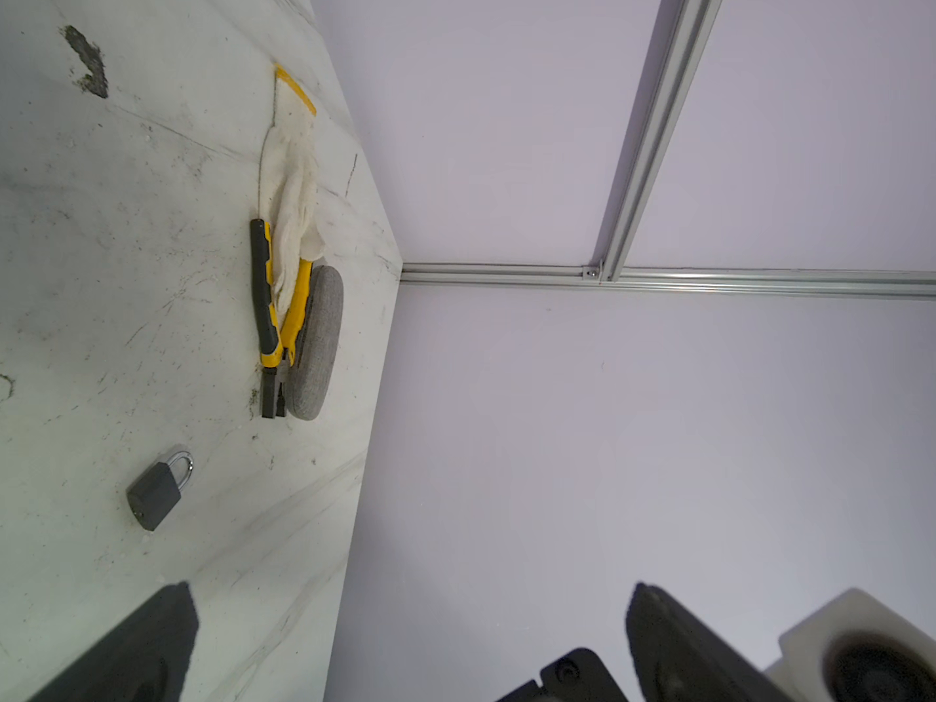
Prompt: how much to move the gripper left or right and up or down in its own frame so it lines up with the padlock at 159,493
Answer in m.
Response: Left 0.169 m, then down 0.118 m.

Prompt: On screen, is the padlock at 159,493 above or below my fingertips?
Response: Above.

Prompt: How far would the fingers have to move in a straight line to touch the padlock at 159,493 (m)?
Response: 0.266 m.

